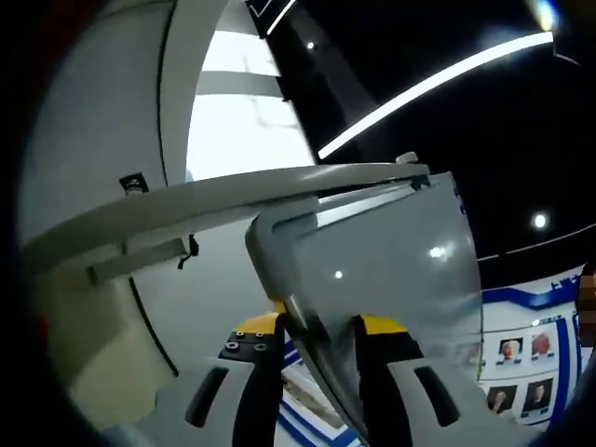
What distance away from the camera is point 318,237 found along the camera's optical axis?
12.1cm

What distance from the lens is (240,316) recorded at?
1.52 m

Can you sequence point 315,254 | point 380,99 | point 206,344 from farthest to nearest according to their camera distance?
point 380,99 > point 206,344 > point 315,254

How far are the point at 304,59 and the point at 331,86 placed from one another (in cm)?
85.5

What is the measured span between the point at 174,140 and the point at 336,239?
0.16 m

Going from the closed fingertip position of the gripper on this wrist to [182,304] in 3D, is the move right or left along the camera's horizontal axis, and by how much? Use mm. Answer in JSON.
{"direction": "left", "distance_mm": 1087}

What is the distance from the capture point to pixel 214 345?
4.265 ft

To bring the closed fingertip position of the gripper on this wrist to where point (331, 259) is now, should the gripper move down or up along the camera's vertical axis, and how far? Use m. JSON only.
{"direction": "up", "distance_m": 0.028}

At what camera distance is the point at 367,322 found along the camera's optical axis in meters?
0.10

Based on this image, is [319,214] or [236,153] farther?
[236,153]

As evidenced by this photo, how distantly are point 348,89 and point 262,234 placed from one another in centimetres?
262.0

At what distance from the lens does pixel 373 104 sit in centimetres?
187.5

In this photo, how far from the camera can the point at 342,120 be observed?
7.443 feet

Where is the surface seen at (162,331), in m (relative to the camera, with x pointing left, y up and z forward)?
(1.246, -0.883, 1.078)

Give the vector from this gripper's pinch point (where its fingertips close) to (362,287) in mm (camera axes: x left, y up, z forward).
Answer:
(-39, 4, 11)

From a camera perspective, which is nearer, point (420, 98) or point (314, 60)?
point (420, 98)

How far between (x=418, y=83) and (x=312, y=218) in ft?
6.43

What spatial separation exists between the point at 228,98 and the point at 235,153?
104.7 centimetres

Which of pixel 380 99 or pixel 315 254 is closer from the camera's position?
pixel 315 254

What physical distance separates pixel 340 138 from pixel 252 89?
5.608 feet

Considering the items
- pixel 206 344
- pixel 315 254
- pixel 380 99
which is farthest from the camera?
pixel 380 99

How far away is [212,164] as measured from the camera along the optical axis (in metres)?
1.85

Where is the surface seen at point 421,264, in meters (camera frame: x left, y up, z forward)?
(-0.115, -0.043, 0.184)

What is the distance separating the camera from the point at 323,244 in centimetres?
12.3

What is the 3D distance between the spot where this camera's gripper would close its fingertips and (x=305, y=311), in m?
0.02

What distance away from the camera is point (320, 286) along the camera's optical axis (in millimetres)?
116

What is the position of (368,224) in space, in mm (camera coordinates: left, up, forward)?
(-43, 0, 148)
